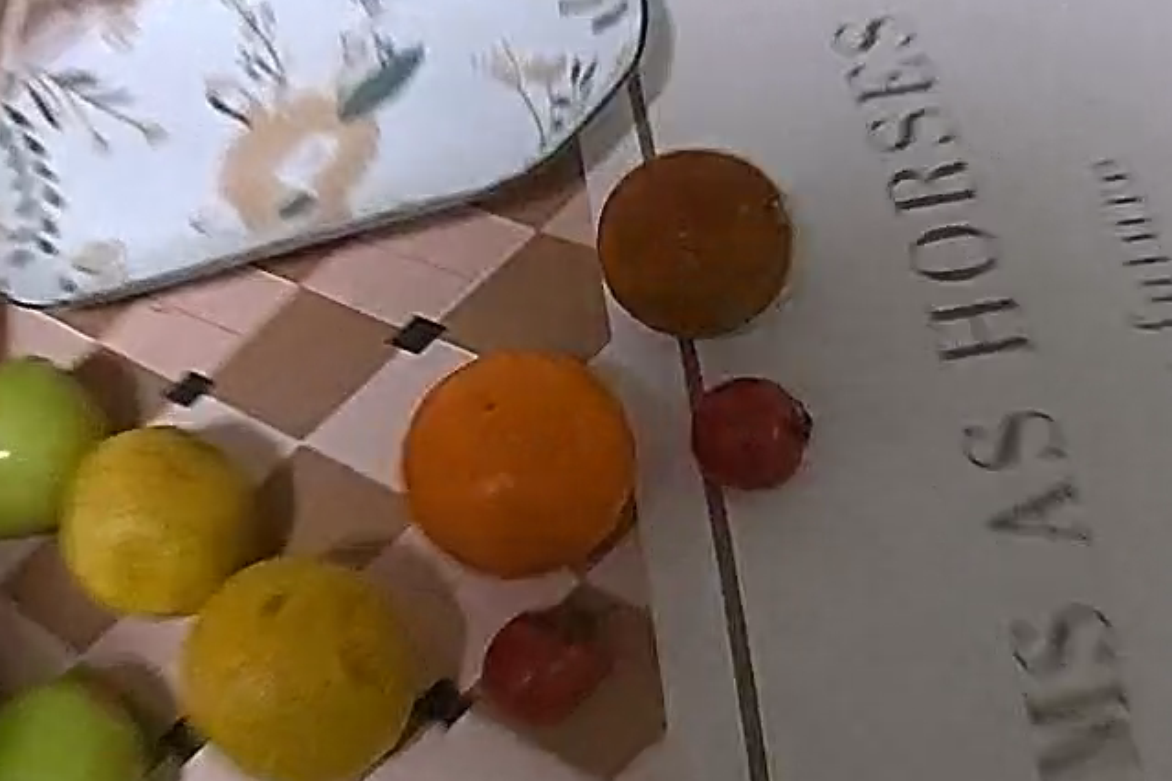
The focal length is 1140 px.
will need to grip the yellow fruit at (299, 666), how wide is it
0.060 m.
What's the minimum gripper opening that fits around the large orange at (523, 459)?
0.062 m.
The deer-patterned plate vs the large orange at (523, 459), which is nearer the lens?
The large orange.
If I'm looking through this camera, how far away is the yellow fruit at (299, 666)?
0.273 m.
